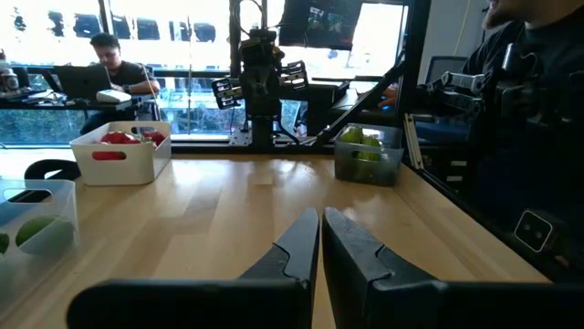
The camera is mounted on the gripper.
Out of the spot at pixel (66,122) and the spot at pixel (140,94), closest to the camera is the spot at pixel (140,94).
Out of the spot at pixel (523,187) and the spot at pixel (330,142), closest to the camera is the spot at pixel (523,187).
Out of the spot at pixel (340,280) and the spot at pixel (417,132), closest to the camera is the spot at pixel (340,280).
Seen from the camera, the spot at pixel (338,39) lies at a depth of 131.6 centimetres.
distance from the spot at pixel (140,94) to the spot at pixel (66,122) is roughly 121.0 centimetres
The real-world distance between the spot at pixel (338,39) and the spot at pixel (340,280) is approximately 139.0 centimetres.
